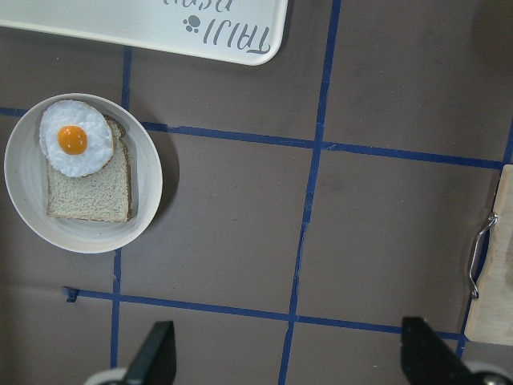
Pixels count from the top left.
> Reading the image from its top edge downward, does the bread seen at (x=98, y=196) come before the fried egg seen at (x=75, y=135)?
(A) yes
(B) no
(B) no
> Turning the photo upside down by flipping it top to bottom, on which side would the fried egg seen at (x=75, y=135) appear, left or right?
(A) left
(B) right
(A) left
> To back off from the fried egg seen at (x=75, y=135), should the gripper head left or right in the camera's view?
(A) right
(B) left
(A) right
